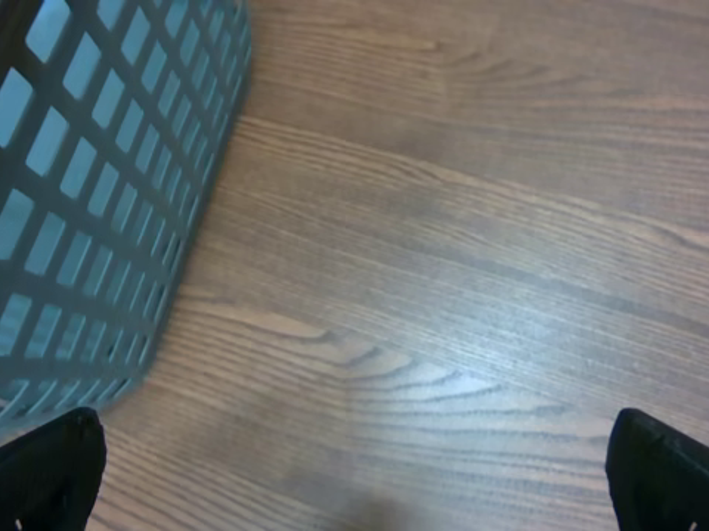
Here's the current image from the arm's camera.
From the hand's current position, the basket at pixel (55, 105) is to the left.
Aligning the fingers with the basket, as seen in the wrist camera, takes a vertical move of 5 cm up.
